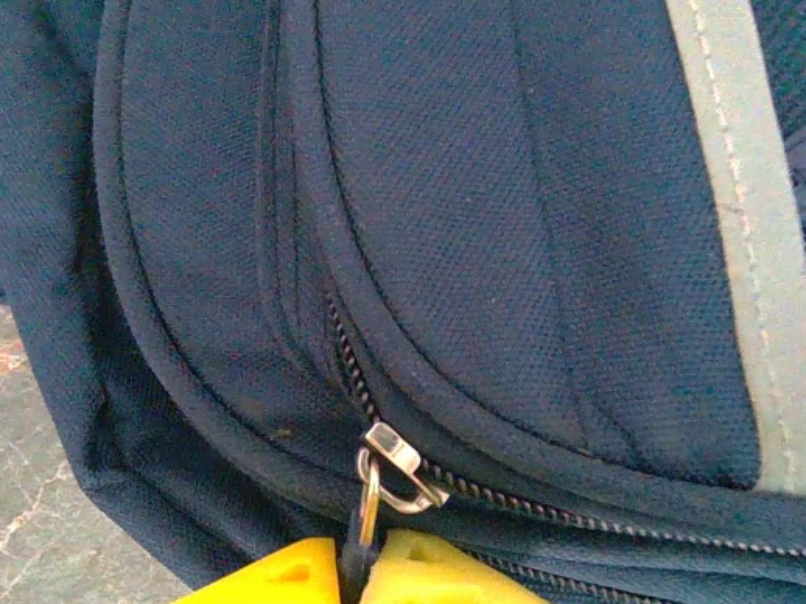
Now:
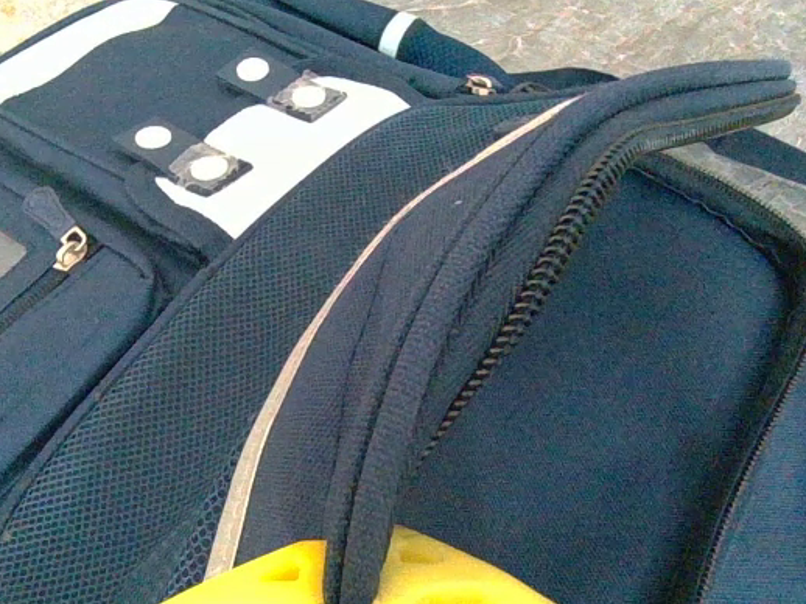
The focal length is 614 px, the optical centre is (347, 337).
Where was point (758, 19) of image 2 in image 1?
out of view
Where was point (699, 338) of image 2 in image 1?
out of view
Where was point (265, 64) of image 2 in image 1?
out of view
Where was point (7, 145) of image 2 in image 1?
out of view
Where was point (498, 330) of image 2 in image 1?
moved
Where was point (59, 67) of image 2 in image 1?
out of view
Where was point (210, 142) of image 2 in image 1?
out of view
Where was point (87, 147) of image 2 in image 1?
out of view
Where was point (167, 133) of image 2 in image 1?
out of view
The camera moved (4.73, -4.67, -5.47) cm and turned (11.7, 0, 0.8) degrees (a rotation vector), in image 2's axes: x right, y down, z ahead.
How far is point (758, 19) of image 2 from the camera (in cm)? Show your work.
Same point in image 1: out of view, so can't triangulate
Depth by eye: about 40.8 cm
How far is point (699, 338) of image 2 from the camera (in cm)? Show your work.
Same point in image 1: out of view, so can't triangulate
Depth by eye: about 18.8 cm
